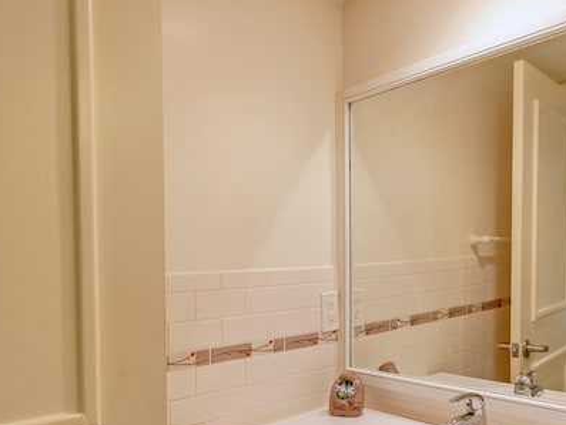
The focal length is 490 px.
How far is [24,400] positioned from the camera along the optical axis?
739 mm

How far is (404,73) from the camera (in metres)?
1.52

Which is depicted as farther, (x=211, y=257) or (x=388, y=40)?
(x=388, y=40)

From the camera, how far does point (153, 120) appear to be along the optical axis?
0.89 metres

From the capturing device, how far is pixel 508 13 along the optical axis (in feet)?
4.28

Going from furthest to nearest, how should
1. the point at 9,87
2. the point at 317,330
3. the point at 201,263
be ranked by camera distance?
the point at 317,330
the point at 201,263
the point at 9,87

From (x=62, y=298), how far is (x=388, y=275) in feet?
3.71

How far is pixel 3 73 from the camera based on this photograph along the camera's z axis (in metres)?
0.76

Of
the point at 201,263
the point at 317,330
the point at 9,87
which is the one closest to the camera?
the point at 9,87

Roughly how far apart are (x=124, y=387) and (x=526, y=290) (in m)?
1.09

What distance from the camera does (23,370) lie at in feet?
2.44

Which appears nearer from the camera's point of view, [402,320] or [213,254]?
[213,254]

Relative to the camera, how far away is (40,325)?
0.76 m

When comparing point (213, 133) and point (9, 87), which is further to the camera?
point (213, 133)

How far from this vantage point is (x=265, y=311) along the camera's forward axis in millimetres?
1431

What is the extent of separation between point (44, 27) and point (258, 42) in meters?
0.80

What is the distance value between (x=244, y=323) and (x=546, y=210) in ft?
2.88

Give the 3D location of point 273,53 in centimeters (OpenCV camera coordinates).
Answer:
(-3, -48, 153)

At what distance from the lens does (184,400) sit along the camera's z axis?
1250 millimetres

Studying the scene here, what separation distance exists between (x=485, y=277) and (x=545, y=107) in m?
0.49

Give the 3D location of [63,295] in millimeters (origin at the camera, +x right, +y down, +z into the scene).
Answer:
(-359, 137, 783)

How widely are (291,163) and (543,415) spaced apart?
3.20 ft

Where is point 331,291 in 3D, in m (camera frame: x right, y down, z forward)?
(0.16, 0.27, 1.63)
